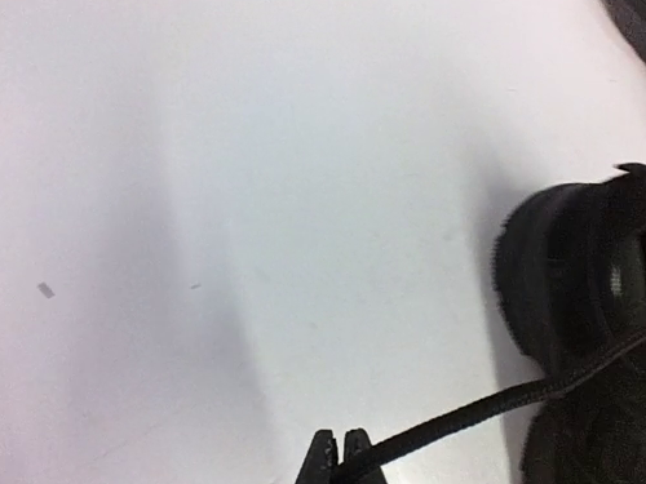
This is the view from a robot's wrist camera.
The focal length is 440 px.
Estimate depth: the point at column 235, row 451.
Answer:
21.7 cm
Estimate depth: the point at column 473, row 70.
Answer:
31.3 cm
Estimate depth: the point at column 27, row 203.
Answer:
24.5 cm
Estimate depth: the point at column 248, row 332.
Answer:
23.8 cm
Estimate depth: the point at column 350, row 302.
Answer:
24.9 cm
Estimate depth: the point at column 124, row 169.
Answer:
25.9 cm
